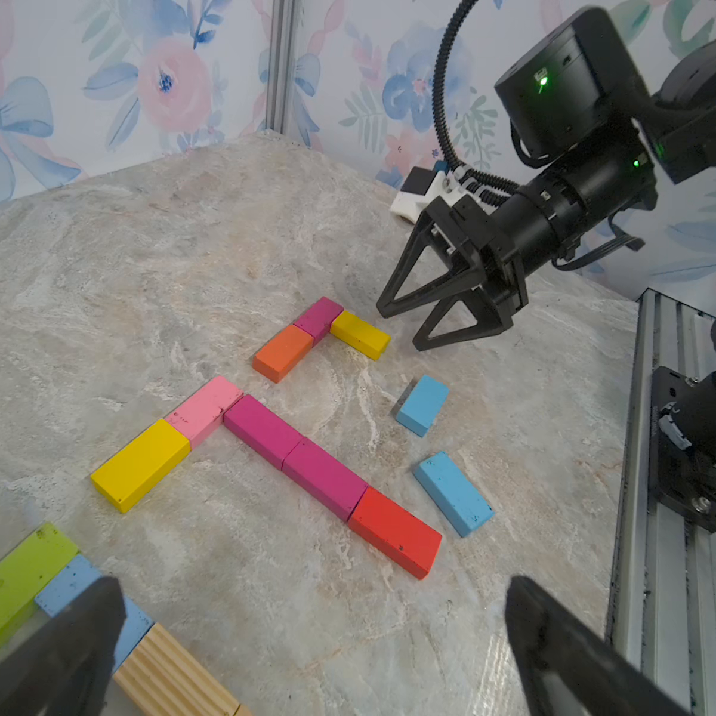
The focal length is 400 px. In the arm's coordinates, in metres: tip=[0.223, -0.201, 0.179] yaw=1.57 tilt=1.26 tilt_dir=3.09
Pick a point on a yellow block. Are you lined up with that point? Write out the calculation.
Yellow block: at (360, 335)
Where the gripper would land if lowered straight down: (269, 705)
Error right in the picture: about 0.070 m
Error up in the picture: about 0.278 m
Picture right, in the arm's axes = (cos(yaw), sin(yaw)) = (cos(1.57), sin(1.57)) = (0.001, 1.000)
Picture up, in the arm's axes = (-sin(yaw), cos(yaw)) = (-1.000, 0.001)
Move = error right * picture right + error up * picture up = 0.070 * (0.001, 1.000) + 0.278 * (-1.000, 0.001) = (-0.278, 0.070) m
Target = tip + move = (0.223, -0.201) + (-0.278, 0.070) = (-0.055, -0.131) m
Distance to move = sqrt((-0.278)^2 + 0.070^2) = 0.287 m
Lined up (within 0.02 m)? 0.287 >= 0.02, so no
